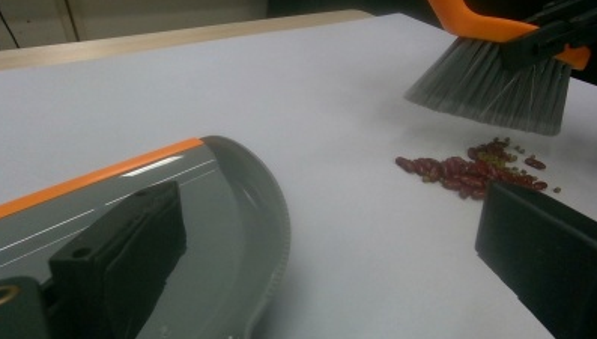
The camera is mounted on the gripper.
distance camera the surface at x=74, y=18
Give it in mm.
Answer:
1181 millimeters
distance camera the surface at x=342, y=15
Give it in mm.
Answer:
628 millimeters
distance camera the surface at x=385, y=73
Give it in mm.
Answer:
401 millimeters
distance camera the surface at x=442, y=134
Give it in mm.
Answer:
306 millimeters
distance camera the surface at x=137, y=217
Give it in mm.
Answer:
70 millimeters
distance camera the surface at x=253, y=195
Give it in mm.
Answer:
208 millimeters
